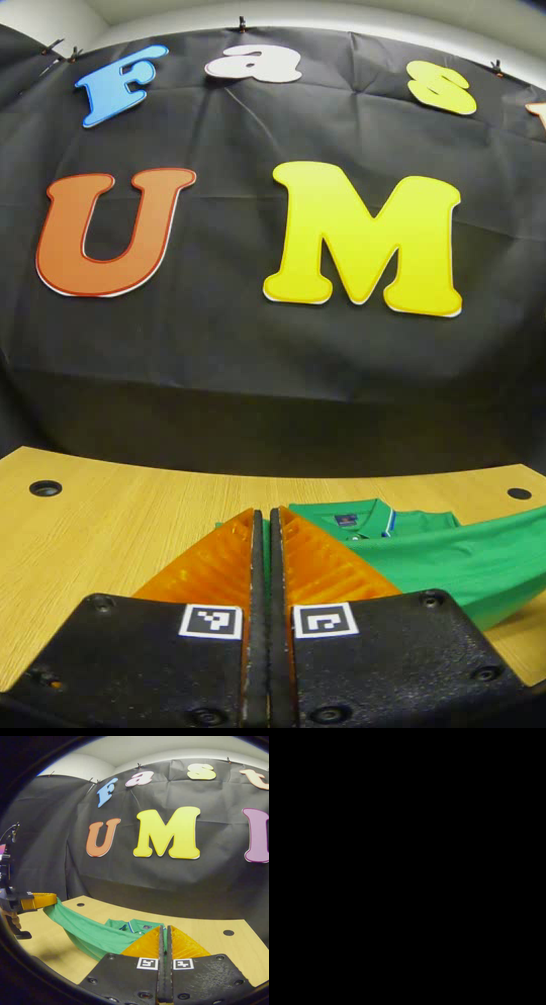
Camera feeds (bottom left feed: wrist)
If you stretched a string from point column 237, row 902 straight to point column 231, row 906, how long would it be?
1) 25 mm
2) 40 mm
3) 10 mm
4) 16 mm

2) 40 mm

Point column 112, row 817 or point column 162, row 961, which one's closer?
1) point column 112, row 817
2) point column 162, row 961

2) point column 162, row 961

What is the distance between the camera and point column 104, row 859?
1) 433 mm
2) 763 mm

2) 763 mm

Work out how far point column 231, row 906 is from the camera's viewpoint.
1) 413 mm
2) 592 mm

1) 413 mm

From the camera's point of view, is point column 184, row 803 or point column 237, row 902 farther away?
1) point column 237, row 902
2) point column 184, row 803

2) point column 184, row 803

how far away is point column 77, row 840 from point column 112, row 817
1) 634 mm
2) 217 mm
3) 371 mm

3) 371 mm

